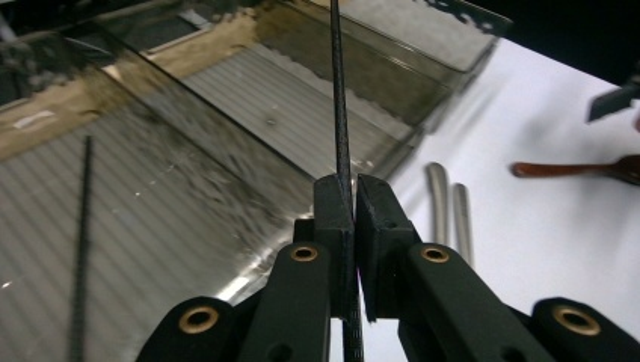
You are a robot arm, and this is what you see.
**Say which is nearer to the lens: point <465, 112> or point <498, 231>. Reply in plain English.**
Point <498, 231>, I think.

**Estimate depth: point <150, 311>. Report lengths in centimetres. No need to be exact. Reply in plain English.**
Around 21 cm.

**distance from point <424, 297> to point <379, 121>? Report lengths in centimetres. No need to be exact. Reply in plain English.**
29 cm

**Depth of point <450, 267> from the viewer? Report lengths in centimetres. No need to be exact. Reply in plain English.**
Somewhere near 7 cm.

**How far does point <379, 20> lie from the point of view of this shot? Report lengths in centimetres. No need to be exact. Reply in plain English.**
Roughly 45 cm.

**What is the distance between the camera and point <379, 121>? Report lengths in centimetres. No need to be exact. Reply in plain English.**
I'd estimate 34 cm.

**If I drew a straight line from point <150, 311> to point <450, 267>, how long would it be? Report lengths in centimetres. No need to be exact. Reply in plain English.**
~20 cm

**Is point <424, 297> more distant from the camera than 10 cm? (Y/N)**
N

